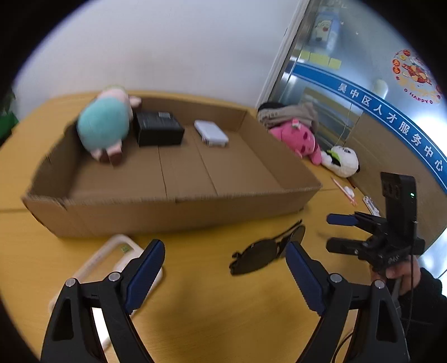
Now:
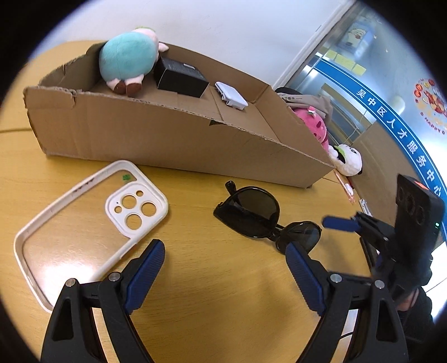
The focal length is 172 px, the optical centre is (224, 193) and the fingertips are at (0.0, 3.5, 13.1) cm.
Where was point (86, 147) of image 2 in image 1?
[86, 230]
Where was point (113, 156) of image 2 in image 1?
[111, 232]
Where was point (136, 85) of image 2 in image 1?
[117, 155]
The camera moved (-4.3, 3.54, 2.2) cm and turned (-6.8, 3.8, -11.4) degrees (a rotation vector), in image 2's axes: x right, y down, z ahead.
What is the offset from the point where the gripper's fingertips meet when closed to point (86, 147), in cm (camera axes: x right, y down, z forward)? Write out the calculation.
In image 1: (86, 230)
Lens distortion: too large to triangulate
Estimated depth ~ 11.5 cm
Right of the camera ~ -12.5 cm
Down from the camera ~ -4.2 cm
Offset = (right, down, depth) - fingertips = (-12.5, -4.2, 11.5) - (0.0, 3.5, 13.1) = (-12.5, -7.7, -1.6) cm
Between the fingers? no
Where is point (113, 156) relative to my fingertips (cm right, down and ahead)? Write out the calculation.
In image 1: (111, 232)
Lens distortion: too large to triangulate
Estimated depth ~ 13.9 cm
Right of the camera ~ -10.7 cm
Down from the camera ~ -3.6 cm
Offset = (right, down, depth) - fingertips = (-10.7, -3.6, 13.9) - (0.0, 3.5, 13.1) = (-10.7, -7.1, 0.8) cm
Between the fingers? no
